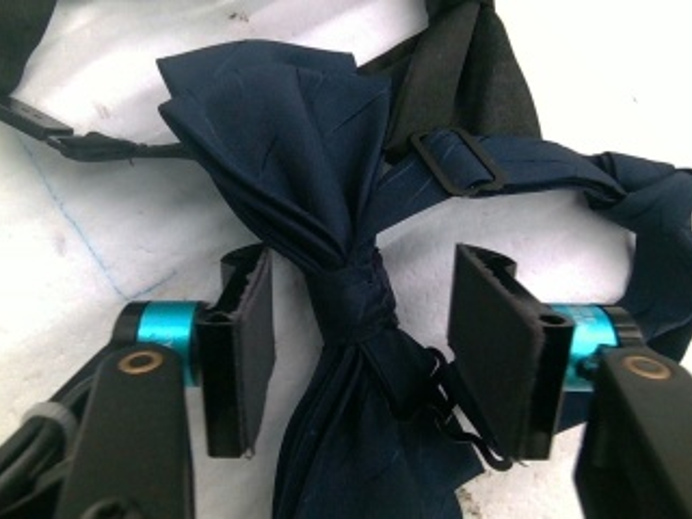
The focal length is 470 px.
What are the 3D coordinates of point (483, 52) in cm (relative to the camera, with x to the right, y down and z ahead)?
(3.3, -5.0, 11.5)

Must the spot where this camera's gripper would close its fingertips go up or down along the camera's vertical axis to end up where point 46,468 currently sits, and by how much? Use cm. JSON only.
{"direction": "down", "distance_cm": 1.7}

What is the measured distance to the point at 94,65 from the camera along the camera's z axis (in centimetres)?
10.9

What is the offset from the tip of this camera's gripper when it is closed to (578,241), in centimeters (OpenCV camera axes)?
(6.0, -1.2, 1.7)

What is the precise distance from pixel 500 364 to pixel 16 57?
117mm

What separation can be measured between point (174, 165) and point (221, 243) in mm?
22

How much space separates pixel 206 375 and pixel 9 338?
6.6 centimetres

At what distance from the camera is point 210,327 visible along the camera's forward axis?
0.066 metres

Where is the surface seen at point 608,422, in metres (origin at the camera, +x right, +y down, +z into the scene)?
(0.034, 0.021, 0.063)

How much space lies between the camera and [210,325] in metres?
0.066

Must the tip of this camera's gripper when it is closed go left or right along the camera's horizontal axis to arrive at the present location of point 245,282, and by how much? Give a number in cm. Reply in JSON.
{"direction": "left", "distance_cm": 2.0}

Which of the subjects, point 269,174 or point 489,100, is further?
point 489,100

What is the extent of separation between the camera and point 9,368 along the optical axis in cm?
10.1

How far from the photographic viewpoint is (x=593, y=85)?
135mm

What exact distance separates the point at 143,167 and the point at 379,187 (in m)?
0.057

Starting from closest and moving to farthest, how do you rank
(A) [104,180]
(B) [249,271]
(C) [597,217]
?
(B) [249,271]
(A) [104,180]
(C) [597,217]

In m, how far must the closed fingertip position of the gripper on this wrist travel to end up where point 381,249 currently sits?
0.013

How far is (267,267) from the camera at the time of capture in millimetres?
89

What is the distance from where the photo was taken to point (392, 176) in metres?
0.101

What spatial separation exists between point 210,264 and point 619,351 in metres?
0.084

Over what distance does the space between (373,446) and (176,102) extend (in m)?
0.077

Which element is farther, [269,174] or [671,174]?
[671,174]

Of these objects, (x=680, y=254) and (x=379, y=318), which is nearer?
(x=379, y=318)

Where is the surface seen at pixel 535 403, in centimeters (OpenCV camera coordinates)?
(2.7, 2.1, 6.8)

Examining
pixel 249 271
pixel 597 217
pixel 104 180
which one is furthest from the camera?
pixel 597 217

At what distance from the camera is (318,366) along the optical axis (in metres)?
0.101

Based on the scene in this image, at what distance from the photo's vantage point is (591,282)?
131 millimetres
